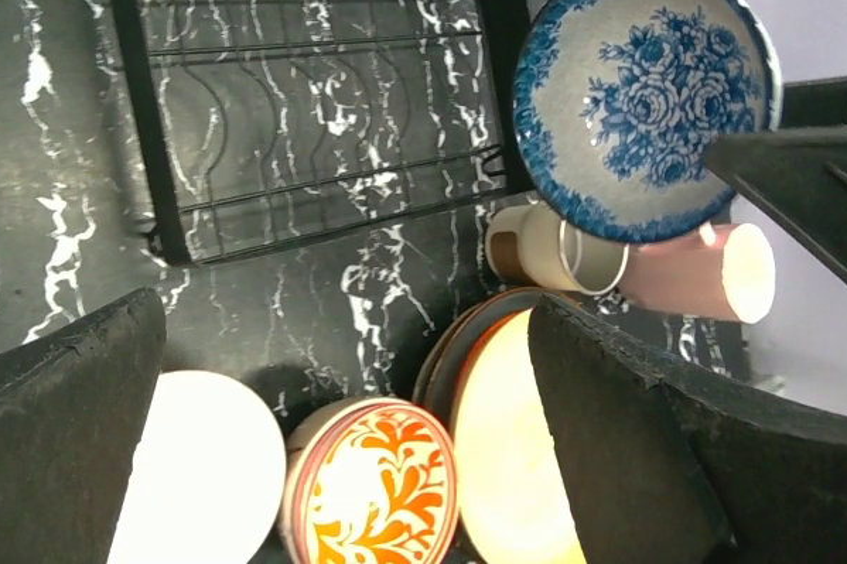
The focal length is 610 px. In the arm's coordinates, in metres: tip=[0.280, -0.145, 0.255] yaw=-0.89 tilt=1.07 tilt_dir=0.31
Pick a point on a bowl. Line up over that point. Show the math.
Bowl: pixel (644, 98)
Where the gripper would land: (121, 288)
Gap right in the picture ~ 0.172 m
Gap up in the picture ~ 0.086 m
Picture right, in the arm's axes = (cos(yaw), sin(yaw)) = (cos(-0.89), sin(-0.89)) = (0.629, -0.777)
Picture up, in the arm's axes = (-sin(yaw), cos(yaw)) = (0.777, 0.629)
Move = gap right * picture right + gap up * picture up = 0.172 * (0.629, -0.777) + 0.086 * (0.777, 0.629) = (0.175, -0.080) m
New position = tip + move = (0.280, -0.145) + (0.175, -0.080) = (0.455, -0.225) m
Distance to move = sqrt(0.175**2 + (-0.080)**2) = 0.192 m
Lined up already (within 0.02 m)? 0.192 >= 0.02, so no
